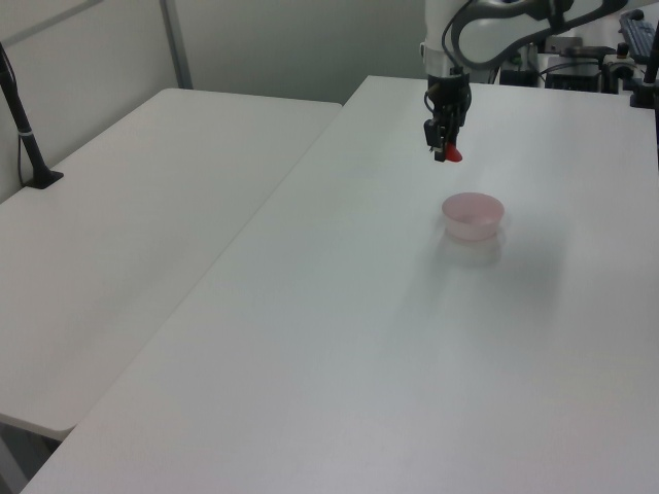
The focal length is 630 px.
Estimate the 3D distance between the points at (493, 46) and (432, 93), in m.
0.209
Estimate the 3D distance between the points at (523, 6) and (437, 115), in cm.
28.4
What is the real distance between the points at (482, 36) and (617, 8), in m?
0.186
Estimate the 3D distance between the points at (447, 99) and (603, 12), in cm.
31.6
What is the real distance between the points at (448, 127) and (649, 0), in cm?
39.5
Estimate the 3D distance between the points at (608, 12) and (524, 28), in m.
0.113
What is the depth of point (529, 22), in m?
0.921
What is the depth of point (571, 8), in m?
0.892
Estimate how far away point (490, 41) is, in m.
0.949
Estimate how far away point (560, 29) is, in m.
0.915
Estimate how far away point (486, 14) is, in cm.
94.2
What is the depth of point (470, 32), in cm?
95.5
